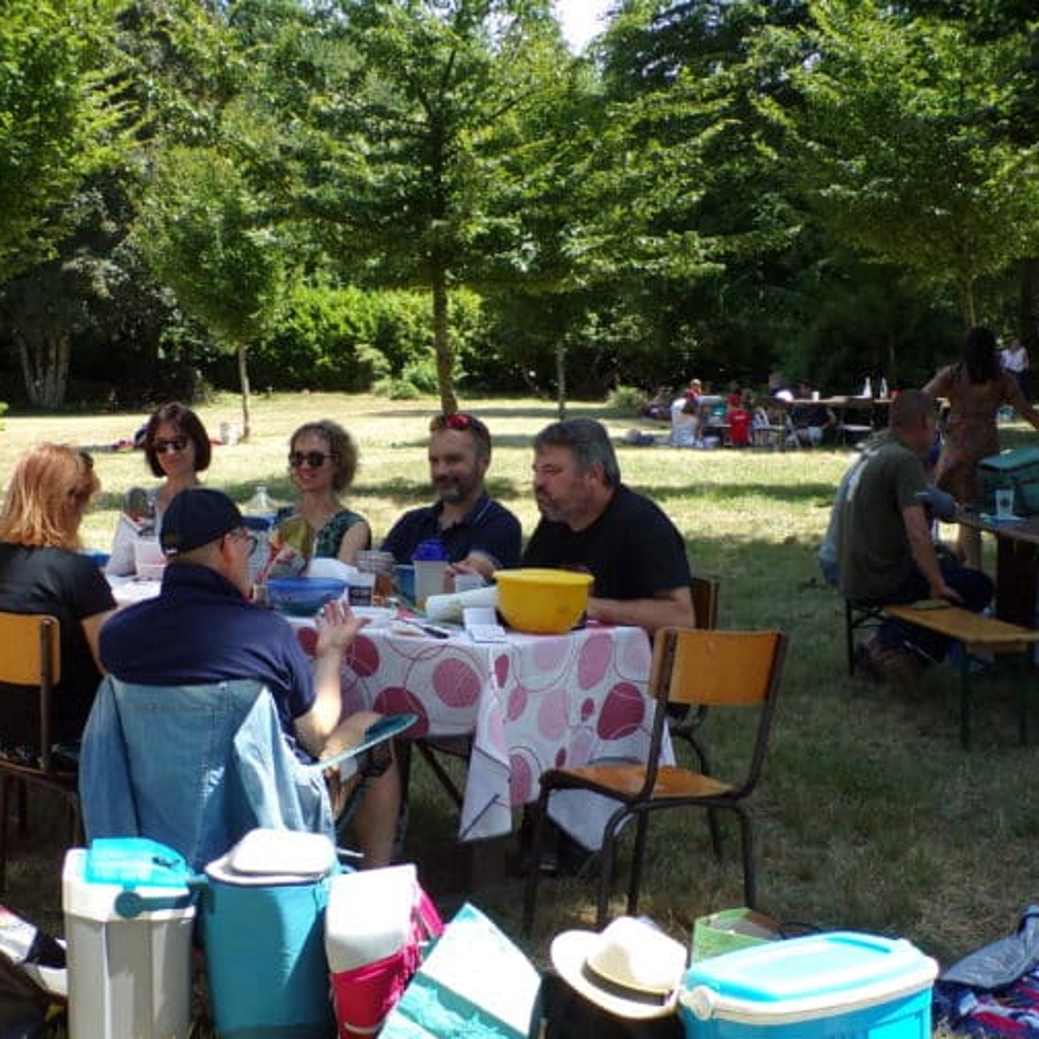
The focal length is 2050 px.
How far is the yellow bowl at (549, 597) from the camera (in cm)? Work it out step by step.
Opposite edges: (495, 601), (590, 601)
Real size ≈ 25.1 cm
Apparent size = 590 - 495 = 95 px
Distance from the camera = focal length * real size / apparent size = 2050 * 25.1 / 95 = 541.6 cm
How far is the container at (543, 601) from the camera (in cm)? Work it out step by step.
Opposite edges: (495, 601), (589, 601)
Real size ≈ 25.1 cm
Apparent size = 589 - 495 = 94 px
Distance from the camera = focal length * real size / apparent size = 2050 * 25.1 / 94 = 547.4 cm
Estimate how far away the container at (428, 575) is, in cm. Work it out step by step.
Opposite edges: (423, 540), (426, 600)
Real size ≈ 16.7 cm
Apparent size = sqrt((426 - 423)^2 + (600 - 540)^2) = 60 px
Distance from the camera = focal length * real size / apparent size = 2050 * 16.7 / 60 = 570.6 cm
